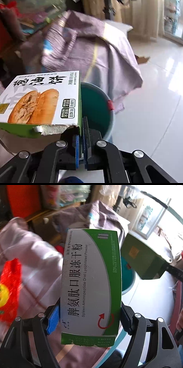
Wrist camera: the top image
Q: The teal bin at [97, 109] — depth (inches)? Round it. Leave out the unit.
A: 15
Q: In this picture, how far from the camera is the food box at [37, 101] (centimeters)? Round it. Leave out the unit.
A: 12
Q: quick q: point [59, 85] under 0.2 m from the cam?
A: Yes.
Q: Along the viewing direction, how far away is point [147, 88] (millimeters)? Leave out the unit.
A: 840
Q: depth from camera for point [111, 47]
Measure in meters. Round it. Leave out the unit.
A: 0.43
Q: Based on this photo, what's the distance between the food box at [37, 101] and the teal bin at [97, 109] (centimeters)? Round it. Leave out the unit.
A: 27
